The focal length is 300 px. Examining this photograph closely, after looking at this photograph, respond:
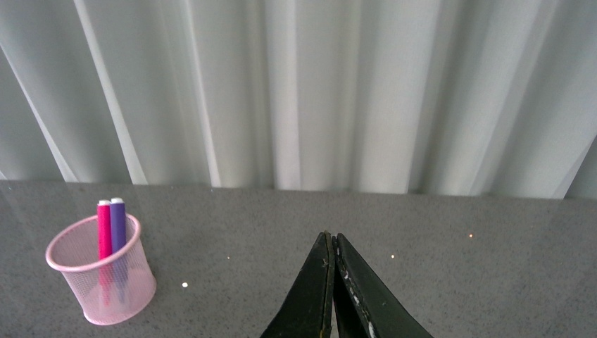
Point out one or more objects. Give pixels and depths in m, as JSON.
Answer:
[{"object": "pale pleated curtain", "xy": [317, 91], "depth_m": 0.500}]

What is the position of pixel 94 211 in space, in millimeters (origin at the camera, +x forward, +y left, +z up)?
(536, 375, -72)

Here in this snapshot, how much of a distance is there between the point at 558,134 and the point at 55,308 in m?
0.812

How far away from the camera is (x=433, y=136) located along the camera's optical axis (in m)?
0.571

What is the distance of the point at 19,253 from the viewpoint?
1.460 feet

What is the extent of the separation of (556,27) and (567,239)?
338mm

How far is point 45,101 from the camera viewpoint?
0.522 metres

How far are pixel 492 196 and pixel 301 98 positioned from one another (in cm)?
45.0

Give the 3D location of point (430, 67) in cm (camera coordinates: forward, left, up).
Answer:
(45.6, -20.2, 16.3)

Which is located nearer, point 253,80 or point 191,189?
point 253,80

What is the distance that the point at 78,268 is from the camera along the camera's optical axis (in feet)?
0.955

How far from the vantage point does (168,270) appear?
1.376ft

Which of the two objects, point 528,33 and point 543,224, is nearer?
point 528,33

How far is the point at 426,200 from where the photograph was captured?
1.869ft

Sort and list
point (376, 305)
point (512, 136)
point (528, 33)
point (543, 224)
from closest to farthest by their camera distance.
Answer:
1. point (376, 305)
2. point (528, 33)
3. point (543, 224)
4. point (512, 136)

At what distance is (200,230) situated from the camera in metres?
0.496

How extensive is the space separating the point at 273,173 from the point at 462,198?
374mm

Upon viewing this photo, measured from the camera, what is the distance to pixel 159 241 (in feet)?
1.550
